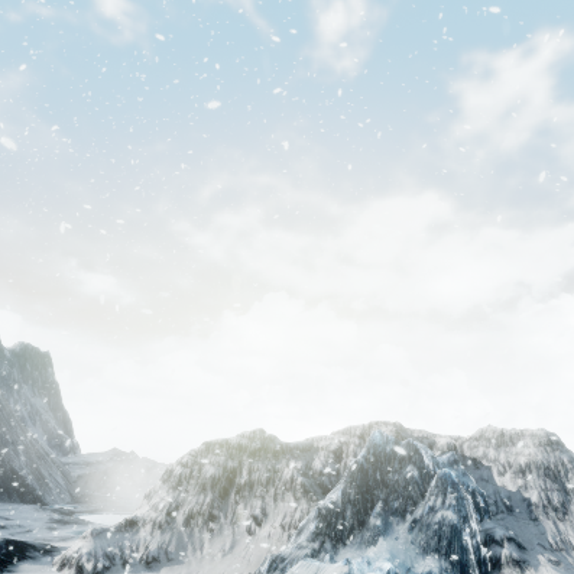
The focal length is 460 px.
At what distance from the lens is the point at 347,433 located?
22.4 meters

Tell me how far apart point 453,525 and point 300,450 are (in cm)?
860

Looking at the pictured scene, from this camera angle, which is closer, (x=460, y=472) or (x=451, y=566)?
(x=451, y=566)

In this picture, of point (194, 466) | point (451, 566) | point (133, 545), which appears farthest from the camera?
point (194, 466)

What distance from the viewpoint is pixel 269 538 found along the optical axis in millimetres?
16619

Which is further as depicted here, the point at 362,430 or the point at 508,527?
the point at 362,430

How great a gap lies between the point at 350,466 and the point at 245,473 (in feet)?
16.2

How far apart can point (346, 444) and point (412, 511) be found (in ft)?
21.3

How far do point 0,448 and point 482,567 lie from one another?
3335cm

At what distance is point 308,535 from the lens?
1467 cm

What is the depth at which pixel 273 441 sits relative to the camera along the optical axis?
68.7 feet

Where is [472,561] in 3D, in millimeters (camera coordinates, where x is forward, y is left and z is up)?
(13008, -5610, -8383)

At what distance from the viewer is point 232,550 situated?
16278 millimetres

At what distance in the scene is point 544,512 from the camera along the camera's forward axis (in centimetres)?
1534

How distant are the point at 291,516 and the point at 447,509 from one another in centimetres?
614

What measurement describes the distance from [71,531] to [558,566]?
21.7 m

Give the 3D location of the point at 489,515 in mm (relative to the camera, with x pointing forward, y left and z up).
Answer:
(15308, -7152, -8150)

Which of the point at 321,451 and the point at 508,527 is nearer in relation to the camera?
the point at 508,527

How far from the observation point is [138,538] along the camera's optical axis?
16.5 meters

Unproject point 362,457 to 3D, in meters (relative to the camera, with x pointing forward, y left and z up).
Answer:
(17.60, -3.01, -6.89)

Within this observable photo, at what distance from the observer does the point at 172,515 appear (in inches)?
694

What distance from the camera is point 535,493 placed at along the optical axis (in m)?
16.0

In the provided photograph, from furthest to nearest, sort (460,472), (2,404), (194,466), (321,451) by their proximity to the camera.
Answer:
1. (2,404)
2. (321,451)
3. (194,466)
4. (460,472)
